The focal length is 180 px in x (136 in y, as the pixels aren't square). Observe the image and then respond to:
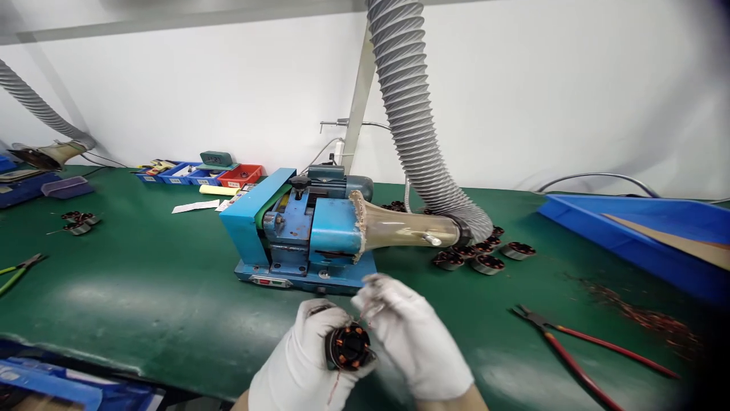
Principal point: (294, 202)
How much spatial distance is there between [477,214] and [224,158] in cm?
88.0

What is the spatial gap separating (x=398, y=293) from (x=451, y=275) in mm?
340

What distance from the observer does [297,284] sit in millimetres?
343

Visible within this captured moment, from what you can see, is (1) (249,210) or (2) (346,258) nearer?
(1) (249,210)

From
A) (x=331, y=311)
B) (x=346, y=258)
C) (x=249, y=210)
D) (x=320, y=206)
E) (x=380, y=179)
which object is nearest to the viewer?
(x=331, y=311)

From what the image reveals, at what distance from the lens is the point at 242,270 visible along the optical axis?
1.149 ft

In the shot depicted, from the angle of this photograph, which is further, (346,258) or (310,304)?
(346,258)

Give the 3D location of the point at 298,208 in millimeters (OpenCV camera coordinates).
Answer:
(7, 16, 338)

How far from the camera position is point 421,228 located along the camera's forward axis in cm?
29.3

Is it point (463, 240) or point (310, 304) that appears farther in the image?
point (463, 240)

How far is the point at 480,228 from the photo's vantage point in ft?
0.960

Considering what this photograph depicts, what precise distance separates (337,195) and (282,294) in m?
0.321

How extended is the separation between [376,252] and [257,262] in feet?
1.052

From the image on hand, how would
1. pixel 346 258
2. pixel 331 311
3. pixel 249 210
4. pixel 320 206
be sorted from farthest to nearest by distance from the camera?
pixel 320 206 > pixel 346 258 > pixel 249 210 > pixel 331 311

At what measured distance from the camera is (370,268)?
348 mm

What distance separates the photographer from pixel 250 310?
0.331m

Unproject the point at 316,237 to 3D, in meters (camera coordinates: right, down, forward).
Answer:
(0.032, 0.069, 0.264)

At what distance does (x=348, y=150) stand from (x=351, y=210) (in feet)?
1.365

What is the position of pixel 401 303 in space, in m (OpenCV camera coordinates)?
(0.109, 0.137, 0.181)

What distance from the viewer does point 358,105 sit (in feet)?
1.705

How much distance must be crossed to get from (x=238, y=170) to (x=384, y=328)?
869 mm

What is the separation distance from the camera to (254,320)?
317mm

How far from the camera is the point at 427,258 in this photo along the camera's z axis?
0.458m
